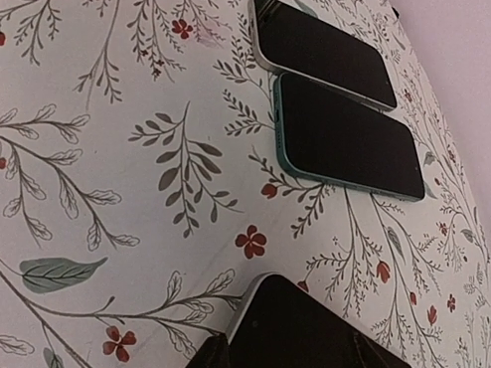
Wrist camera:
Quick one: depth of the dark phone located at 294,41 in mm?

The distance between the camera and the dark phone located at 294,41 comes out to 228 mm.

Calculate the end-effector-frame translation, excluding approach, that aligns the gripper with the dark phone located at 294,41. Answer in mm.

To point right at the dark phone located at 294,41, I need to shift 10 mm right and 77 mm up.

